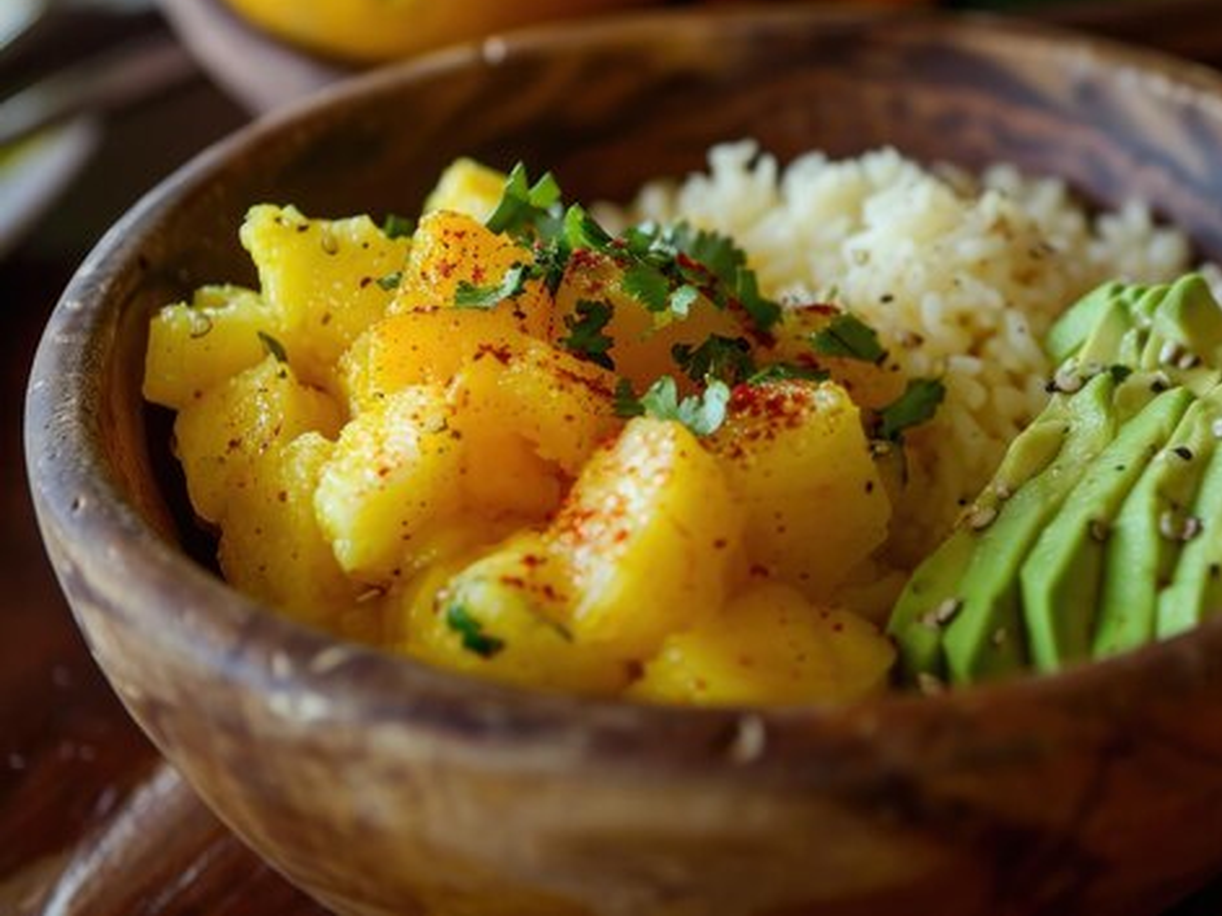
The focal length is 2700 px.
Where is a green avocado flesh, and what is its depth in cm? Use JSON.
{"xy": [1122, 499], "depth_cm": 32.6}
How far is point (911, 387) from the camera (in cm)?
36.4
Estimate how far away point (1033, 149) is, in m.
0.428
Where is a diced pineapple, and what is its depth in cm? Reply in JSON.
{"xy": [769, 655], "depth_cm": 30.5}
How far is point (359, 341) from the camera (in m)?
0.341
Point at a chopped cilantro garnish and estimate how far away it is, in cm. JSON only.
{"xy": [681, 406], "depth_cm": 32.5}
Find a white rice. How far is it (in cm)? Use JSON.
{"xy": [971, 294], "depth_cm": 38.0}
